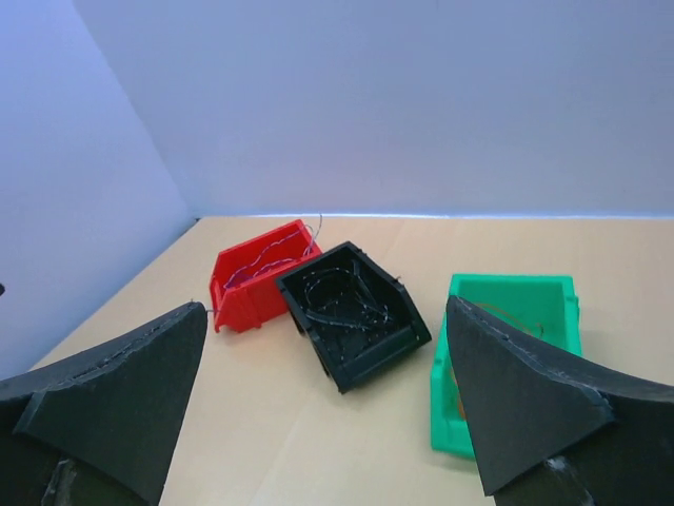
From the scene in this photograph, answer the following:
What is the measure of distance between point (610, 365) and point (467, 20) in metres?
0.43

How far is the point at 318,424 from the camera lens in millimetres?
441

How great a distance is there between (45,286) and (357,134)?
0.61 m

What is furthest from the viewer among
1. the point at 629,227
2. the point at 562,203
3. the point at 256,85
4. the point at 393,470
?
the point at 256,85

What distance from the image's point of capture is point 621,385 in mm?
72

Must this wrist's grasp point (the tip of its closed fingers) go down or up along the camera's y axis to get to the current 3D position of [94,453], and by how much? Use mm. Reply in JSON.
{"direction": "down", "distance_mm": 20}

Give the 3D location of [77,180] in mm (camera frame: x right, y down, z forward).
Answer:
(-482, -138, 758)

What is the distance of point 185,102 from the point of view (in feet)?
2.60

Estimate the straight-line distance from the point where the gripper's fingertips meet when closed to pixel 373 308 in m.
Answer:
0.37

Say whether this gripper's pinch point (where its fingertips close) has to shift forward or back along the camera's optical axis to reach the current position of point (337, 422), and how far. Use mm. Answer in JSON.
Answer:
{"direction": "forward", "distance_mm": 288}

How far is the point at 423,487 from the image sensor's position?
362mm

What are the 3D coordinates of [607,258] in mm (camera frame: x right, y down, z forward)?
(339, 3, 522)

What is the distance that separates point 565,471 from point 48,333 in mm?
877

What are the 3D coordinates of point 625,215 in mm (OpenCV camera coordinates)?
(399, -56, 575)

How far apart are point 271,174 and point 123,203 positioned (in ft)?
1.01

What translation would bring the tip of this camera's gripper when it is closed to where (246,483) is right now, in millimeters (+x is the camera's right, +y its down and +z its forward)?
(-86, 205, 258)

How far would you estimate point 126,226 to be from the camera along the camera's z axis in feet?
2.79

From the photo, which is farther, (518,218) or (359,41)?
(518,218)

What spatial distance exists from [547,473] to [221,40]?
0.75m

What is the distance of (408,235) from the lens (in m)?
0.69

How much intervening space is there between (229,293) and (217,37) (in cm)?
42.4

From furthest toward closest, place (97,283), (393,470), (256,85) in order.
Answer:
1. (97,283)
2. (256,85)
3. (393,470)

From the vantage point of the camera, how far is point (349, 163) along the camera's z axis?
726 mm

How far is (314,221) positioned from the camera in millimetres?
810

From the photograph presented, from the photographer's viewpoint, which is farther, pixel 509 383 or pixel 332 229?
pixel 332 229

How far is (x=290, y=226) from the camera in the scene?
0.65 m

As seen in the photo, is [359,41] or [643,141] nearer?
[643,141]
